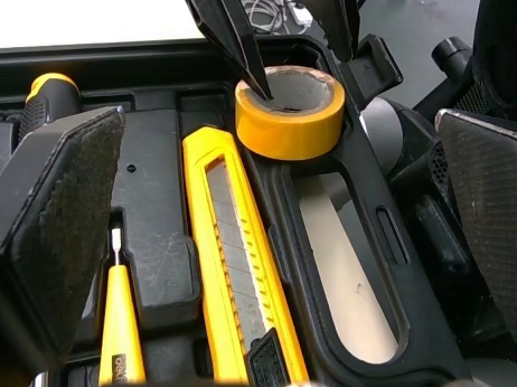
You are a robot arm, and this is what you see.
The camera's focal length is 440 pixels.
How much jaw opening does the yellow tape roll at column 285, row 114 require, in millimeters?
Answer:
49 millimeters
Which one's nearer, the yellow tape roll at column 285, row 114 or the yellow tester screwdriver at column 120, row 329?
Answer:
the yellow tester screwdriver
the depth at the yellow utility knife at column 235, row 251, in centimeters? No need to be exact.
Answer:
18 centimeters
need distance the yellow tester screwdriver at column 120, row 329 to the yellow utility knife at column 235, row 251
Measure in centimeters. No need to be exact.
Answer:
5 centimeters
